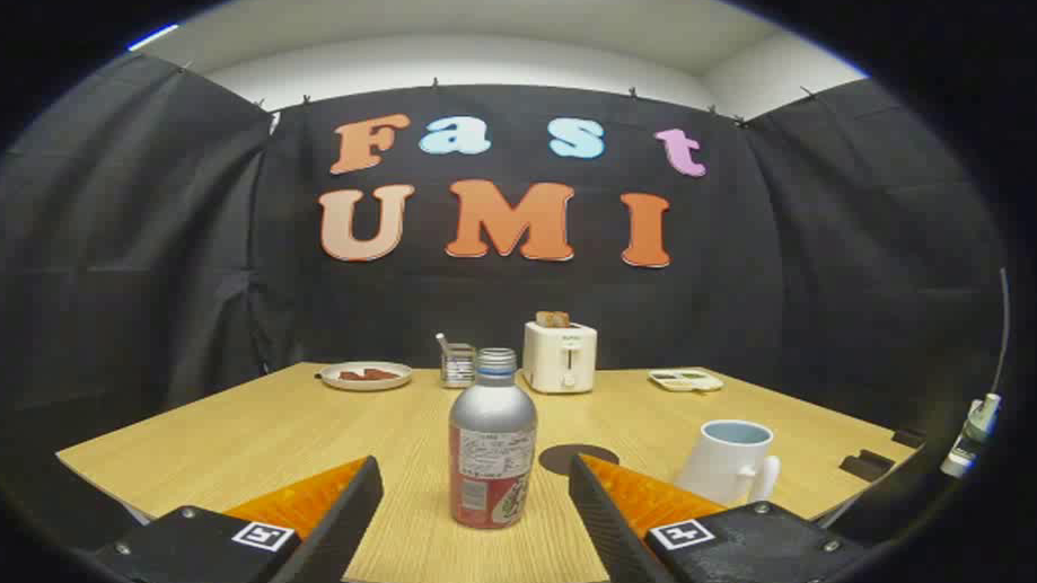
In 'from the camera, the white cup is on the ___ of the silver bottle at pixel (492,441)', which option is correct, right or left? right
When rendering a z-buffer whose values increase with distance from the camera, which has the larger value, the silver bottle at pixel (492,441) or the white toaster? the white toaster
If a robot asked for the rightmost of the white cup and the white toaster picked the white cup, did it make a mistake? no
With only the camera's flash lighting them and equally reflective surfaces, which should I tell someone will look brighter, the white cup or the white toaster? the white cup
